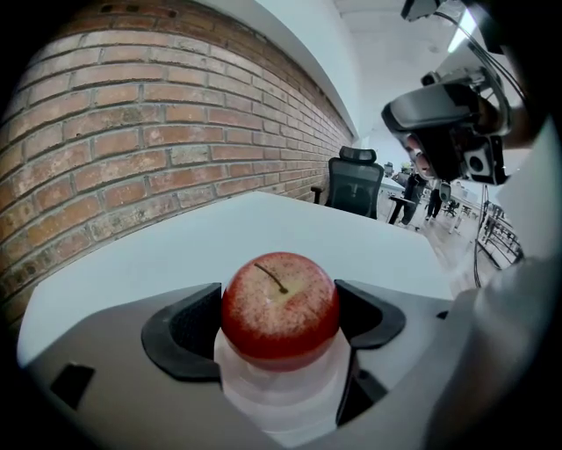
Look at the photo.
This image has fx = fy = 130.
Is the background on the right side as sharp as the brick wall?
No, the right side of the background looks blurrier and brighter than the brick wall.
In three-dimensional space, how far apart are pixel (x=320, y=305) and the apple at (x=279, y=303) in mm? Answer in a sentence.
Pixel (x=320, y=305) and the apple at (x=279, y=303) sit about 24 millimetres from each other.
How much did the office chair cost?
Can't tell from the photo.
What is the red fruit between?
It is between the two black fingers of the gripper.
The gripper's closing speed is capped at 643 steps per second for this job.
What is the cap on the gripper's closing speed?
643 steps per second
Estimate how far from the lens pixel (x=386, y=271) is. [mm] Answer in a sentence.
The camera's distance to pixel (x=386, y=271) comes out to 155 millimetres.
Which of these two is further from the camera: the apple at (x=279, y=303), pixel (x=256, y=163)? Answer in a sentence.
Between the apple at (x=279, y=303) and pixel (x=256, y=163), the one lying at greater depth is pixel (x=256, y=163).
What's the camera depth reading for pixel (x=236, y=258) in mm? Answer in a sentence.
Pixel (x=236, y=258) lies at roughly 182 millimetres from the camera.
